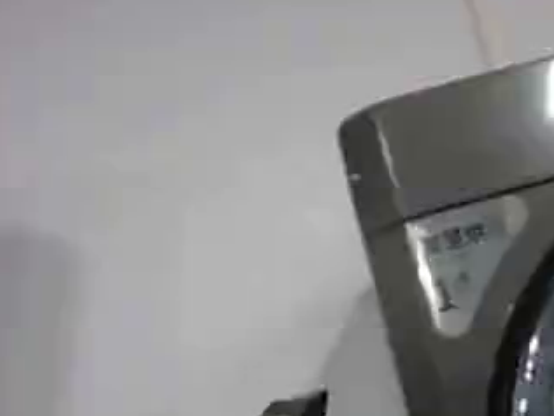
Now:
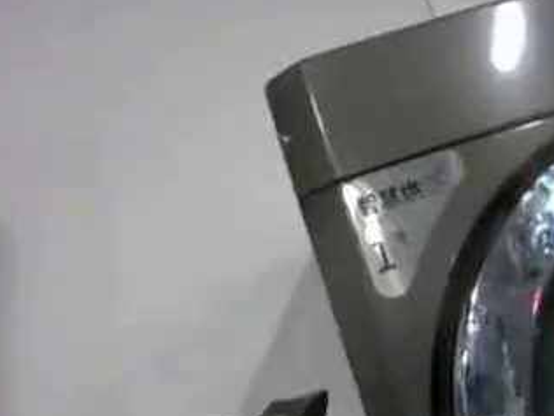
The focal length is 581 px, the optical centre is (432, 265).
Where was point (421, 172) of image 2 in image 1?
[485, 216]
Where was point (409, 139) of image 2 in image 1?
[472, 184]
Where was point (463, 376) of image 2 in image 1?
out of view
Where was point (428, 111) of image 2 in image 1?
[492, 158]
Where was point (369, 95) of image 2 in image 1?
[435, 141]
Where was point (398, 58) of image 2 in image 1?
[465, 108]
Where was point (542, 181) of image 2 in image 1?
out of view
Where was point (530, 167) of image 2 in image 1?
out of view
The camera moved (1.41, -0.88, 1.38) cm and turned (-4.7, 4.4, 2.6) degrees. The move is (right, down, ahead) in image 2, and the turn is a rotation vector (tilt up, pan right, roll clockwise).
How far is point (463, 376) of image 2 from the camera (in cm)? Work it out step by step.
Same point in image 1: out of view, so can't triangulate
Depth by eye ≈ 55.5 cm
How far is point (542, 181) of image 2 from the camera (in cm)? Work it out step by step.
Same point in image 1: out of view, so can't triangulate
Depth by eye ≈ 57.5 cm
